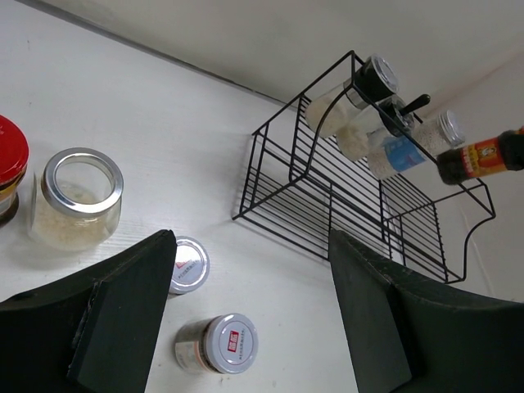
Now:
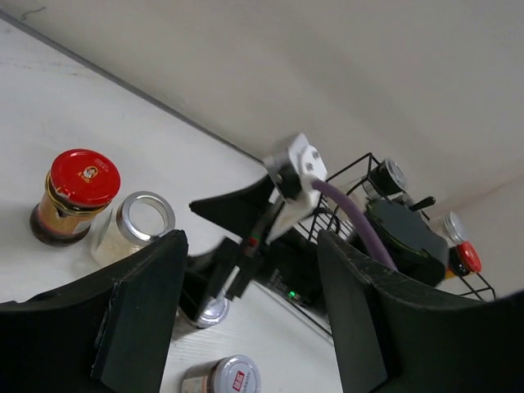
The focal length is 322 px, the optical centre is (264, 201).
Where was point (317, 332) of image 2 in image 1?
[310, 258]
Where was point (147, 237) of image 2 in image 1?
[88, 206]
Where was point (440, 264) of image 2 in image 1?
moved
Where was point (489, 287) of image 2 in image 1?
[482, 184]
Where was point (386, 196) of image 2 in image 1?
[374, 103]
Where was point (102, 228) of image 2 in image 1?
[31, 203]
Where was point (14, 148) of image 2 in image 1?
out of view
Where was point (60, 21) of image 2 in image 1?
out of view
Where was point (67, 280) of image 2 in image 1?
[8, 270]
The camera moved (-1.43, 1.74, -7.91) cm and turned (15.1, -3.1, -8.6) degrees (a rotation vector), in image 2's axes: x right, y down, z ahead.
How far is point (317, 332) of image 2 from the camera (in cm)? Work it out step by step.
Same point in image 1: (310, 258)
Lens distortion: small
Corrected for the turn = (310, 258) rotated by (-15.1, 3.1, 8.6) degrees = (316, 361)
Shift in y = 361 - 332 = 29 px
Pixels from centre = 361 - 201 = 160 px
Depth = (focal length * move down - pixels from centre * move ahead) / shift = (322 * 1.74 - 160 * (-7.91)) / 29 = (560.28 - (-1265.6)) / 29 = 1825.88 / 29 = 63.0 cm
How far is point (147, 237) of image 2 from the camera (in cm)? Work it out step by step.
Same point in image 1: (88, 206)
Lens distortion: small
Corrected for the turn = (88, 206) rotated by (-15.1, 3.1, 8.6) degrees = (100, 266)
Shift in x = 100 - 147 = -47 px
Pixels from centre = 100 - 264 = -164 px
Depth = (focal length * move right - pixels from centre * move ahead) / shift = (322 * (-1.43) - (-164) * (-7.91)) / (-47) = (-460.46 - 1297.24) / (-47) = -1757.7 / (-47) = 37.4 cm
